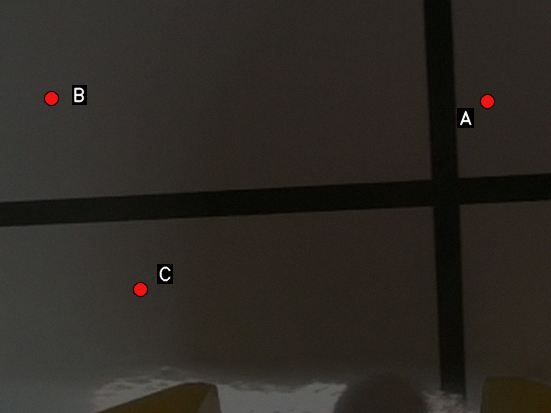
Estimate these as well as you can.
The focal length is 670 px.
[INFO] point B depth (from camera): 0.10 m
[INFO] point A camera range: 0.09 m
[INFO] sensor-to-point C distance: 0.11 m
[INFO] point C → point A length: 0.06 m
